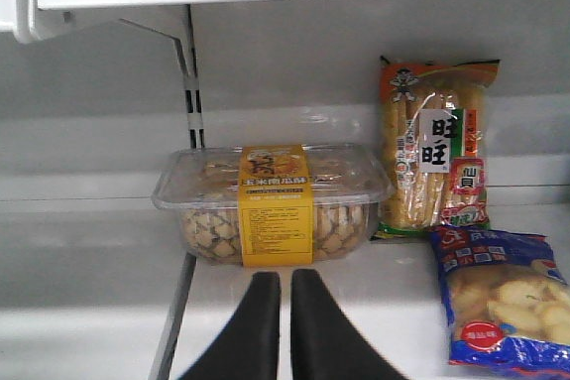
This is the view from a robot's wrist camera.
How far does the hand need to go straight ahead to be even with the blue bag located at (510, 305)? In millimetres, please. approximately 232 millimetres
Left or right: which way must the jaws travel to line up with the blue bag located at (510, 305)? right
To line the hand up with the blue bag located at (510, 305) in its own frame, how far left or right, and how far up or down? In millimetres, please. right: 185 millimetres, down: 161 millimetres
